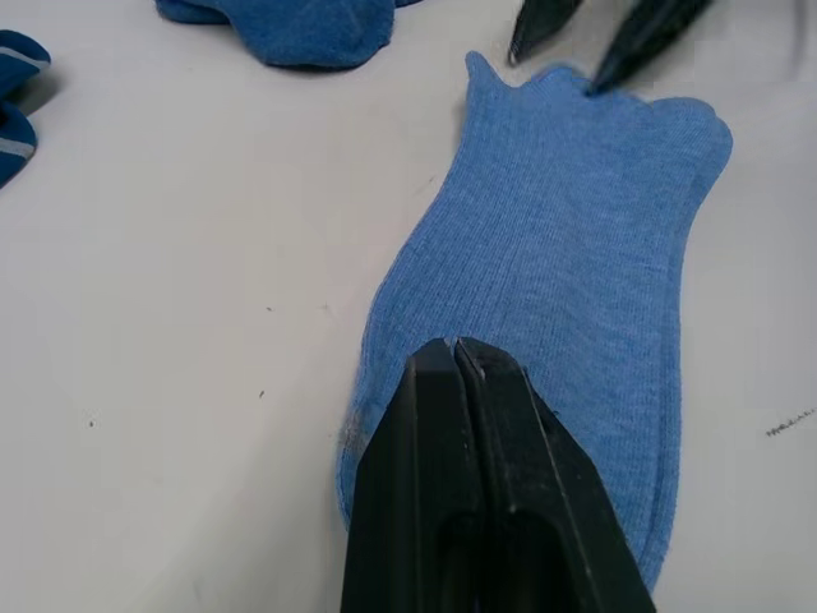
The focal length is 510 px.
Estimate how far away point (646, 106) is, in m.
0.19
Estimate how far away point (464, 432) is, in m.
0.07
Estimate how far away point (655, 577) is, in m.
0.10
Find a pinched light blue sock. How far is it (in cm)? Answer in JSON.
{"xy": [543, 254], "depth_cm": 13.7}
